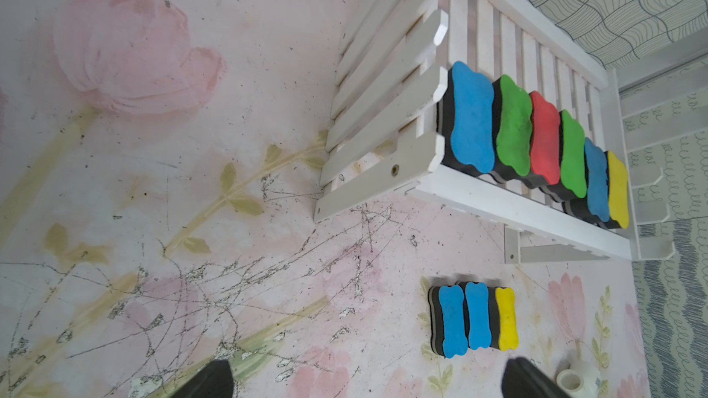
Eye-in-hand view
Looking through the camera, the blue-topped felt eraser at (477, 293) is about 347 millimeters away.
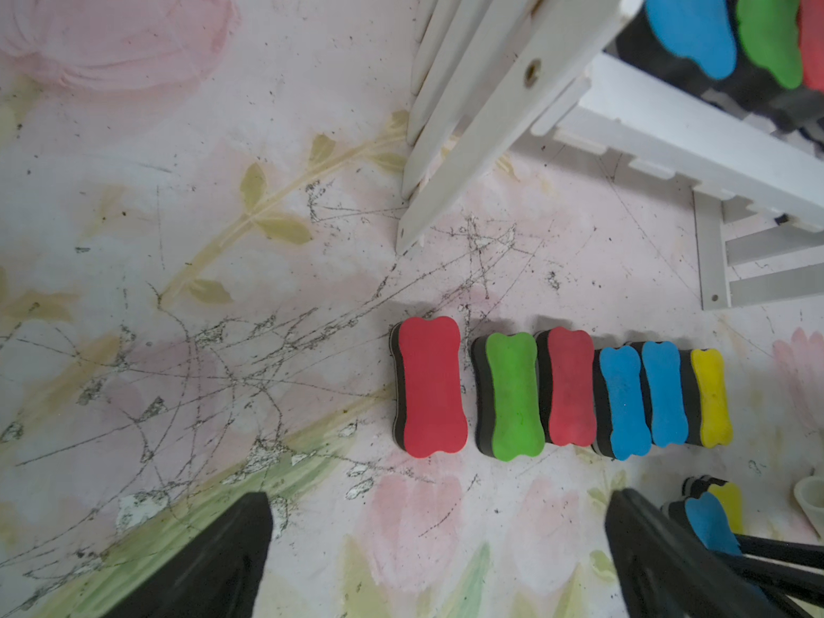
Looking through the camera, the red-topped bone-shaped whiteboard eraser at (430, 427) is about 195 millimeters away.
